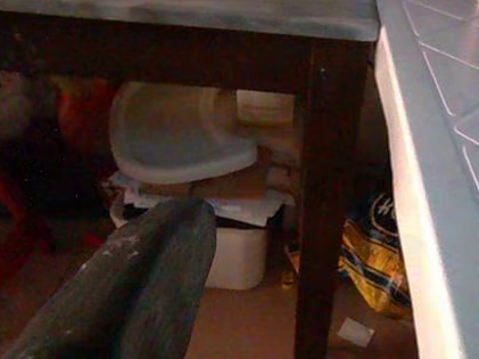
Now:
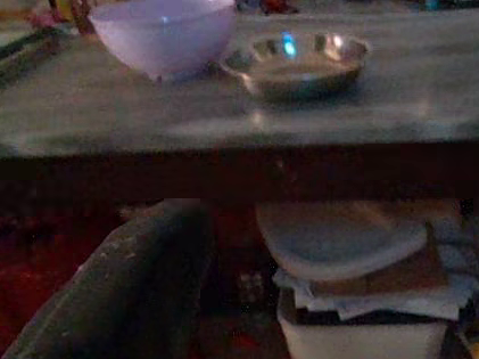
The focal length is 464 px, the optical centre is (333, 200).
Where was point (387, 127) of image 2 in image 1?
[74, 3]
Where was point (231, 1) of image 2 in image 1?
out of view
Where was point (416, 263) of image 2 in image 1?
[242, 177]
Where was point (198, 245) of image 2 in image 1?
on the gripper
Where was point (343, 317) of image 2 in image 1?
hidden
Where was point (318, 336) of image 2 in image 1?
hidden
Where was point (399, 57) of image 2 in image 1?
out of view
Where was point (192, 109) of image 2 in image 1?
out of view
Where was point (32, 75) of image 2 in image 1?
out of view
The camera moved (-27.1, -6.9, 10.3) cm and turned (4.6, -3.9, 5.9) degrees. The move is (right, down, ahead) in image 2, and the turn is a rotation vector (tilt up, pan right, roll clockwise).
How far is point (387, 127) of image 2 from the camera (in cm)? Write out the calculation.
Match in image 1: (74, 3)
Lens distortion: small
With the camera's turn undone = (74, 3) rotated by (-4.6, 3.9, -5.9) degrees = (105, 76)
Shift in x = 105 − 387 = -282 px
Pixels from centre = 105 − 333 = -228 px
Depth = (focal length × move right − pixels from centre × move ahead) / shift = (464 × (-27.1) − (-228) × 10.3) / (-282) = (-12574.4 − (-2348.4)) / (-282) = -10226 / (-282) = 36.3 cm
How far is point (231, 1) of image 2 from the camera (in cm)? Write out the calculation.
Match in image 1: out of view, so can't triangulate
Depth by eye ≈ 46.3 cm
